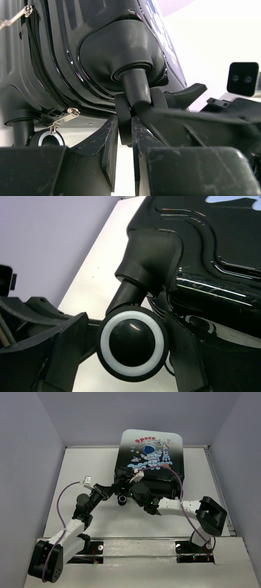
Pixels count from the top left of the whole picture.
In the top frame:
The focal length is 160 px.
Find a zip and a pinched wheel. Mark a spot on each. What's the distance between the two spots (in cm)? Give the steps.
Zip: at (40, 69), depth ≈ 13.7 cm
Pinched wheel: at (124, 122), depth ≈ 12.8 cm
Difference across the image ≈ 8.5 cm
Depth difference = 13.7 - 12.8 = 0.9 cm
Total distance = √(difference across the image² + depth difference²) = √(8.5² + 0.9²) = 8.5 cm
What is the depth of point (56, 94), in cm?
14.3
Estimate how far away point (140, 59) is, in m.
0.119
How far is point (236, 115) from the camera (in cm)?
13.9
